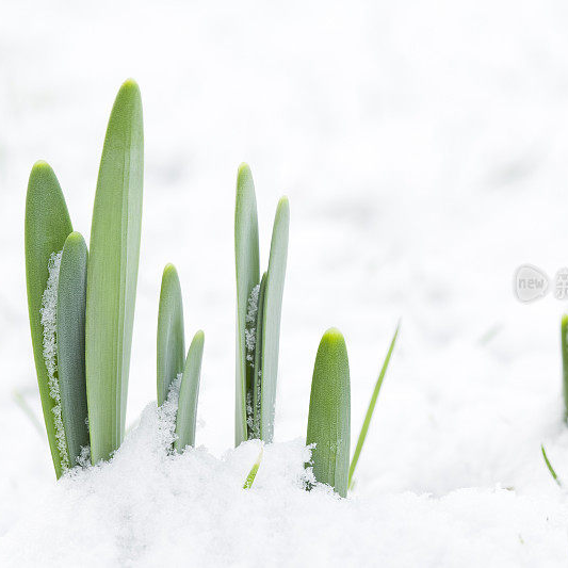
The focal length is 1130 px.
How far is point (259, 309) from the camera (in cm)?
25.3
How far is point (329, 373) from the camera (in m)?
0.242
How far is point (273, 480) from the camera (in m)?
0.251
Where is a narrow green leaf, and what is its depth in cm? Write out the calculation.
Pixel: (112, 272)
Endpoints: (99, 460), (128, 80)
Size in pixels = sqrt((128 - 99)**2 + (460 - 80)**2) = 381 px
Physical size ~ 8.0 cm
Depth = focal length * physical size / size in pixels = 1130 * 8.0 / 381 = 23.7 cm
